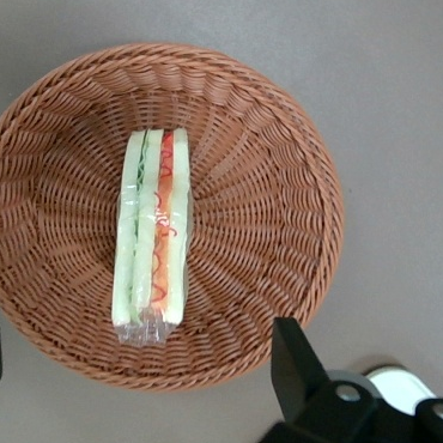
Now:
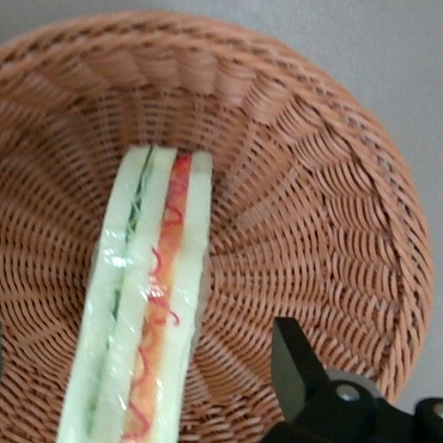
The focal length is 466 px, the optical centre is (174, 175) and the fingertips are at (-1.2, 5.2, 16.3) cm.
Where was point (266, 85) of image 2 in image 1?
[214, 80]
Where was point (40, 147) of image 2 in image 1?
[70, 142]
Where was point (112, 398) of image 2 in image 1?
[141, 280]
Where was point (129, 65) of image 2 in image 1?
[124, 78]
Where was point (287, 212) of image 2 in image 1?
[245, 163]
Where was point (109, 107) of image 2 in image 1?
[114, 107]
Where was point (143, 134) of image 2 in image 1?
[139, 123]
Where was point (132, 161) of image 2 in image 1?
[134, 141]
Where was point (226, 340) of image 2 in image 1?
[217, 260]
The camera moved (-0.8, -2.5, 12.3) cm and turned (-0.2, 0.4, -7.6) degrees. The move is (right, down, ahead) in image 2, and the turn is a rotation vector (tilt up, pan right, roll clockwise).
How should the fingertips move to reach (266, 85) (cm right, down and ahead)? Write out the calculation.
In image 1: (214, 80)
Lens distortion: small
Corrected for the turn = (214, 80) rotated by (0.2, -0.4, 7.6) degrees = (223, 84)
Parallax in x = 223 - 266 = -43 px
Pixels from centre = 223 - 174 = 49 px
Depth = (focal length * move right - pixels from centre * move ahead) / parallax = (466 * (-0.8) - 49 * 12.3) / (-43) = (-372.8 - 602.7) / (-43) = -975.5 / (-43) = 22.7 cm
Right of the camera = (x - centre x) * depth / focal length = (266 - 174) * 22.7 / 466 = 4.5 cm
Down from the camera = (y - centre y) * depth / focal length = (85 - 175) * 22.7 / 466 = -4.4 cm
Offset = (right, down, depth) - fingertips = (4.5, -4.4, 22.7) - (-1.2, 5.2, 16.3) = (5.7, -9.6, 6.4) cm
Between the fingers? no
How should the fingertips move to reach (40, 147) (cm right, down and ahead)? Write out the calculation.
In image 1: (70, 142)
Lens distortion: small
Corrected for the turn = (70, 142) rotated by (0.2, -0.4, 7.6) degrees = (72, 127)
Parallax in x = 72 - 40 = 32 px
Pixels from centre = 72 - 174 = -102 px
Depth = (focal length * move right - pixels from centre * move ahead) / parallax = (466 * (-0.8) - (-102) * 12.3) / 32 = (-372.8 - (-1254.6)) / 32 = 881.8 / 32 = 27.6 cm
Right of the camera = (x - centre x) * depth / focal length = (40 - 174) * 27.6 / 466 = -7.9 cm
Down from the camera = (y - centre y) * depth / focal length = (147 - 175) * 27.6 / 466 = -1.7 cm
Offset = (right, down, depth) - fingertips = (-7.9, -1.7, 27.6) - (-1.2, 5.2, 16.3) = (-6.7, -6.9, 11.3) cm
Between the fingers? no
